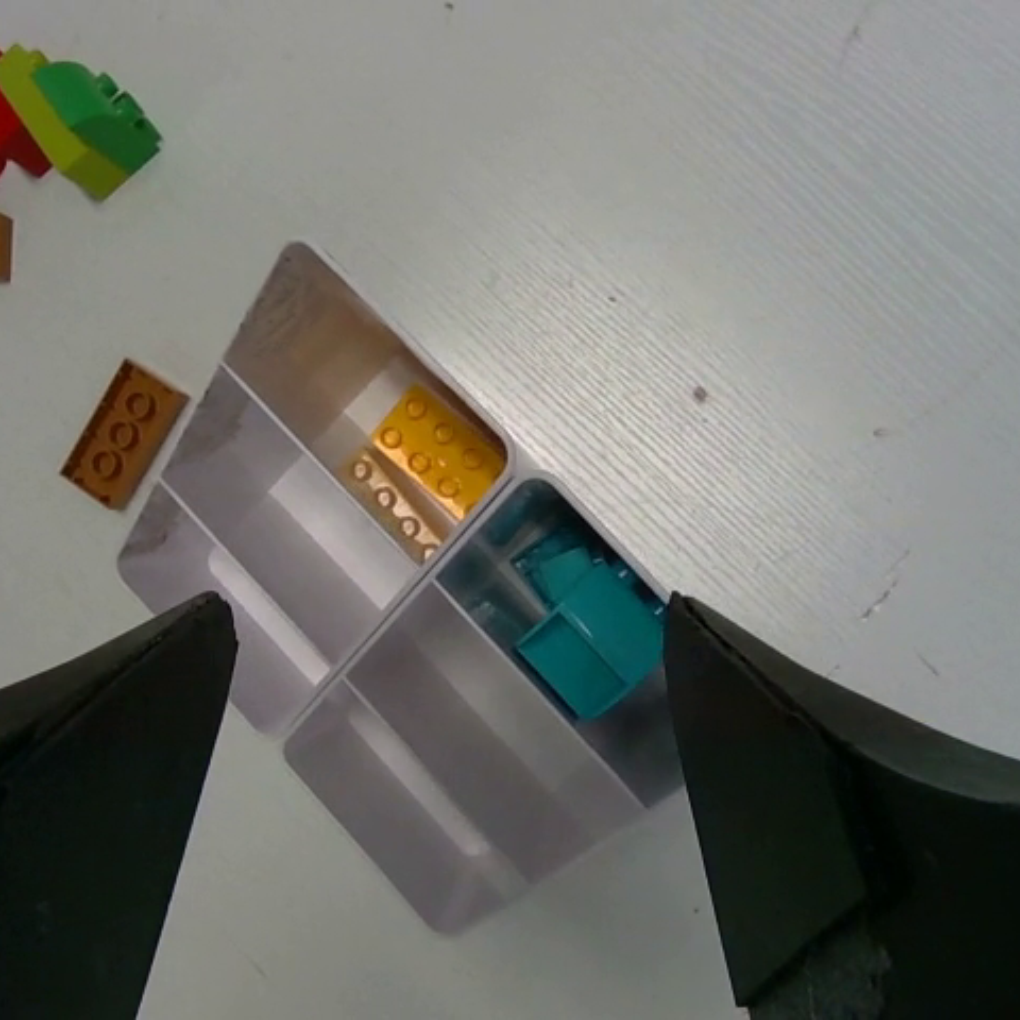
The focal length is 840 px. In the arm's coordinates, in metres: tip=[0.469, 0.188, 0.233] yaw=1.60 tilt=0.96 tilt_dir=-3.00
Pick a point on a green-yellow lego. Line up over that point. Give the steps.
Green-yellow lego: at (69, 154)
Spot straight below the gripper: (536, 593)
Error right in the image: about -0.210 m
Error up in the image: about 0.193 m
Image right, in the arm's axes = (cos(yaw), sin(yaw)) = (cos(1.60), sin(1.60)) = (-0.029, 1.000)
Image up, in the arm's axes = (-sin(yaw), cos(yaw)) = (-1.000, -0.029)
Move = error right * image right + error up * image up = -0.210 * (-0.029, 1.000) + 0.193 * (-1.000, -0.029) = (-0.187, -0.216) m
Goal = tip + move = (0.469, 0.188) + (-0.187, -0.216) = (0.282, -0.028) m
Length of the move = sqrt((-0.187)^2 + (-0.216)^2) = 0.286 m
Lined up already (within 0.02 m)? 0.286 >= 0.02, so no
